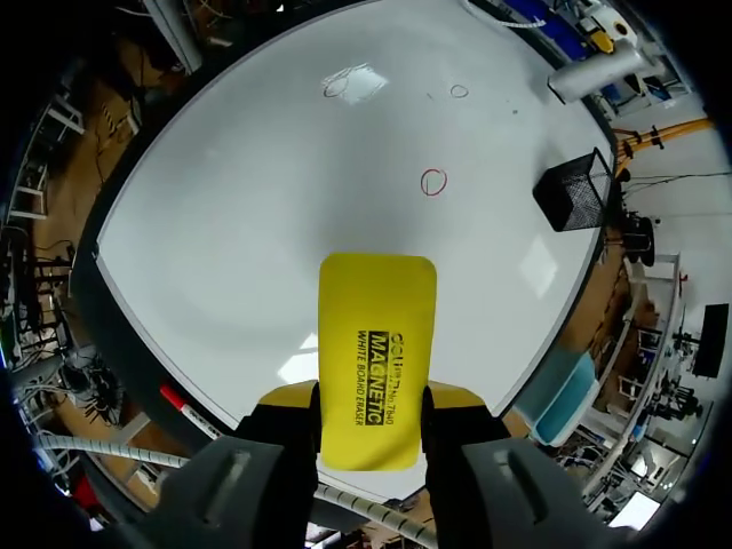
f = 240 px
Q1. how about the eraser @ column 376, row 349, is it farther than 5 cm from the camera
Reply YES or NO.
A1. YES

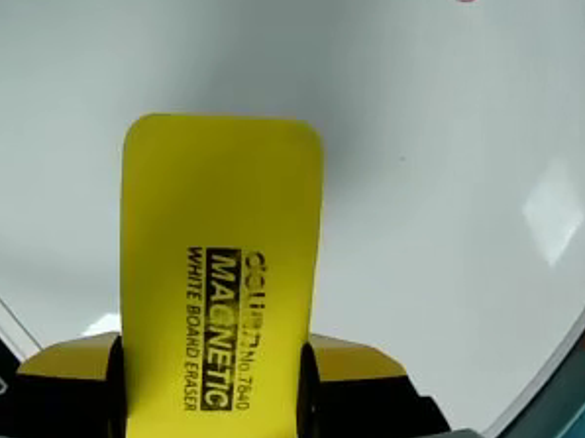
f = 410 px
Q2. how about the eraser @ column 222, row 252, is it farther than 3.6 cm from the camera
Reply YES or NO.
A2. YES

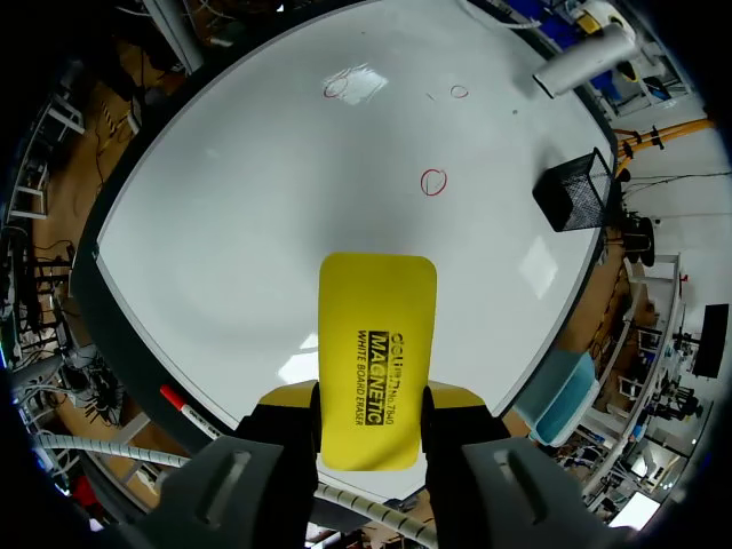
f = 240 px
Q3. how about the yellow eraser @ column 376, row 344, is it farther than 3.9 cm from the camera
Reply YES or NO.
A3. YES

